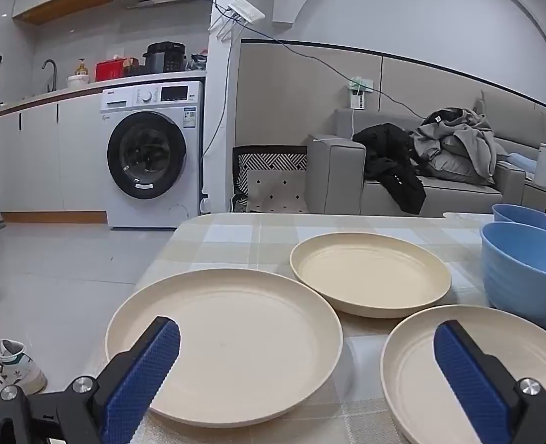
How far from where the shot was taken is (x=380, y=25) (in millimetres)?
2217

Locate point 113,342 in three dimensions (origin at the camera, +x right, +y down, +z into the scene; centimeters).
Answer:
(-14.2, 10.3, 22.4)

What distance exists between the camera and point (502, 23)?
2.120 metres

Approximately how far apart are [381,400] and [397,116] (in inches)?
101.61

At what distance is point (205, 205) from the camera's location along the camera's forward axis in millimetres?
1980

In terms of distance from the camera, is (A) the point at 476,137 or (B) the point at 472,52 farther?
(B) the point at 472,52

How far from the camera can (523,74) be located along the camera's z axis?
2.301 m

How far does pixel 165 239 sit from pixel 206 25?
1.814 m

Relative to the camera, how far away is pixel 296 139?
2530 millimetres

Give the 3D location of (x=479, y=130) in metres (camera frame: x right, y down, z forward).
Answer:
(1.565, -0.727, 1.860)

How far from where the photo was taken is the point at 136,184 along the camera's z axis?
1.878 meters

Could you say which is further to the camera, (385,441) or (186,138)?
(186,138)

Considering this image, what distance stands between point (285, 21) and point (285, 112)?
819 millimetres

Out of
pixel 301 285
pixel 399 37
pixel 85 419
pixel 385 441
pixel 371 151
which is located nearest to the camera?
pixel 85 419

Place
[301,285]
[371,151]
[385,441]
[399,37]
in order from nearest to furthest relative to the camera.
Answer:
[385,441], [301,285], [371,151], [399,37]

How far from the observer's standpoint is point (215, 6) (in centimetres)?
153.1

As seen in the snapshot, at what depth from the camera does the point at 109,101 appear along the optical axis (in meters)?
1.750

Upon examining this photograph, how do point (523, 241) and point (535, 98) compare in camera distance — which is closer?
point (523, 241)

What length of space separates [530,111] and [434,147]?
195.3cm

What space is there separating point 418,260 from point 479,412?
0.398 metres

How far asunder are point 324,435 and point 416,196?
5.579ft

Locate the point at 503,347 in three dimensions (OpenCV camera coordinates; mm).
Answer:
(222, 122, 213)

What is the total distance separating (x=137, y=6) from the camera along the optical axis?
1965mm
